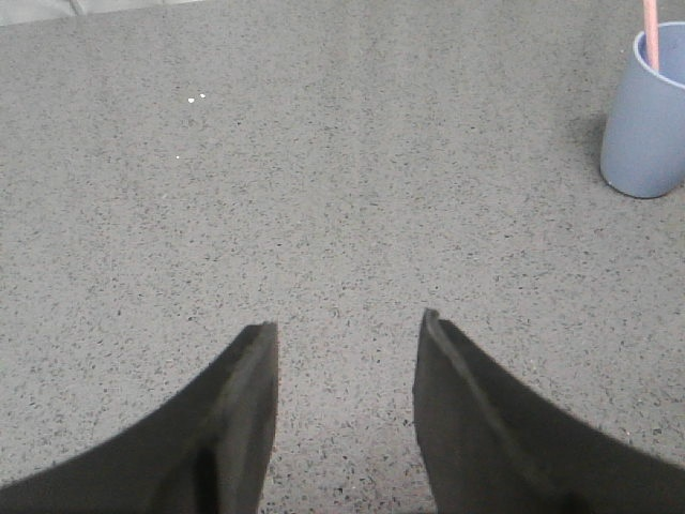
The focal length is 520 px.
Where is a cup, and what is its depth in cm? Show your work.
Pixel: (643, 145)
Opposite edges: (642, 32), (642, 197)
Apparent span = 197 - 32 = 165 px
Actual span: about 11.7 cm
Depth = focal length * actual span / apparent span = 520 * 11.7 / 165 = 36.9 cm
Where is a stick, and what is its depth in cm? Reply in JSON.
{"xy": [653, 43], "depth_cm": 33.9}
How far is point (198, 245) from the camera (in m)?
0.383
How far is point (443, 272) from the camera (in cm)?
36.1
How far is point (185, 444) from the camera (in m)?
0.070
